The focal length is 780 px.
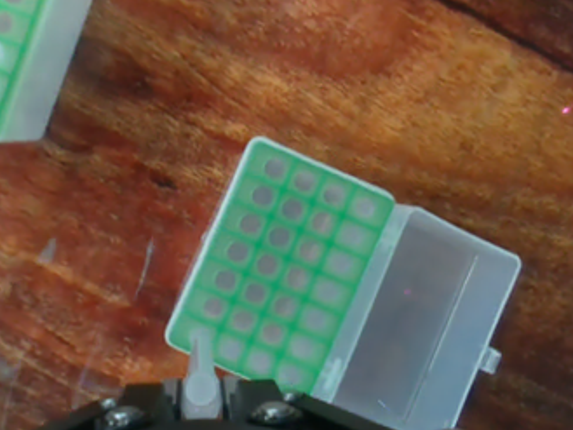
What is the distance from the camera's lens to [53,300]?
1.803ft

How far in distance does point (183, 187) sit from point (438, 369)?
217mm

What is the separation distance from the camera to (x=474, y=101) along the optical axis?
0.574 metres

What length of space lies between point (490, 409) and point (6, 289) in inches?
14.04

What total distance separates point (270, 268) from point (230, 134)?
15.5 centimetres

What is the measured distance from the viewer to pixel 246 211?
43.0cm

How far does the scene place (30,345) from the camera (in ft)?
1.804

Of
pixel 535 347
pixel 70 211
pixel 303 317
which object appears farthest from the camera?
pixel 535 347

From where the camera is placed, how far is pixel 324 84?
56.2 cm

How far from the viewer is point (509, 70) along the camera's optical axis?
57.6 cm

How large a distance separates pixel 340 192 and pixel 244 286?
0.241ft

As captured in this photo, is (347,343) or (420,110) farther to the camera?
(420,110)

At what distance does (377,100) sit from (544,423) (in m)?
0.262

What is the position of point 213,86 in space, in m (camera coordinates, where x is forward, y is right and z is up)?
(0.553, -0.052, 0.092)

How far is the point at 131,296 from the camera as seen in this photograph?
55.6 centimetres

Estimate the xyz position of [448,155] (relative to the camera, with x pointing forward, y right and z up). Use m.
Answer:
(0.575, 0.115, 0.043)

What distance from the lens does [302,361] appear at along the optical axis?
43.5cm

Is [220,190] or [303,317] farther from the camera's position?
[220,190]

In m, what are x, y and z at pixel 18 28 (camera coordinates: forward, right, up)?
(0.404, -0.142, 0.099)

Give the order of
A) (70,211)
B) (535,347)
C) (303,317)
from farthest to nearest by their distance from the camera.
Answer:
(535,347), (70,211), (303,317)

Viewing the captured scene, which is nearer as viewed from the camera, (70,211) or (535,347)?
(70,211)

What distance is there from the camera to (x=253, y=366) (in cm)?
43.4

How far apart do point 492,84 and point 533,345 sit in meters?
0.190
